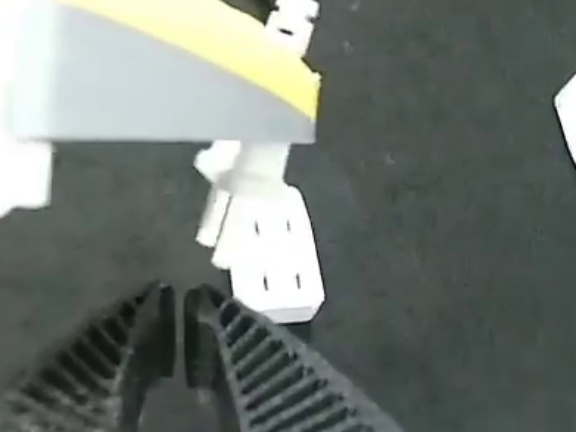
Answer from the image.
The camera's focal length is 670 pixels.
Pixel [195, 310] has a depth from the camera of 12.3 centimeters.
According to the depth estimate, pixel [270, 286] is 23.5 centimeters from the camera.
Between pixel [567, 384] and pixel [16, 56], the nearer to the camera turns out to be pixel [16, 56].
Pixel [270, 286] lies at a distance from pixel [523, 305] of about 10.4 centimeters.
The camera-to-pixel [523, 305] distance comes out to 27.1 centimeters.
